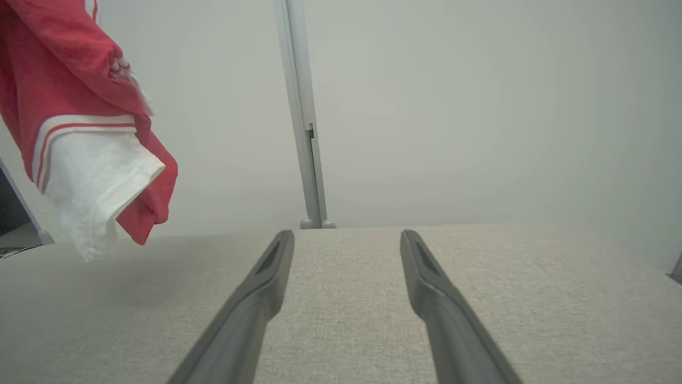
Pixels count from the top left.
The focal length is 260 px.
**dist pixel (139, 50) to pixel (55, 306)? Measure in metres.**
approximately 0.626 m

**dist pixel (141, 180) to pixel (631, 304)? Measure in metres.**
approximately 0.476 m

**dist pixel (570, 316) to pixel (57, 119)? Measure in metres.**
approximately 0.475 m

**I want to know how far pixel (631, 304) is from the camera. Measure in metres.**
approximately 0.240 m

**Quick one: depth of pixel (632, 175)? Measure in metres.**
approximately 0.595 m

**Give me the range from the camera to pixel (57, 119). Measure in metres.**
approximately 0.205 m

**Verify: pixel (139, 50) has smaller depth from the camera than pixel (55, 306). (Y/N)**
N

**What distance is pixel (141, 180) from the camera at? Measure in metres.**
approximately 0.235 m

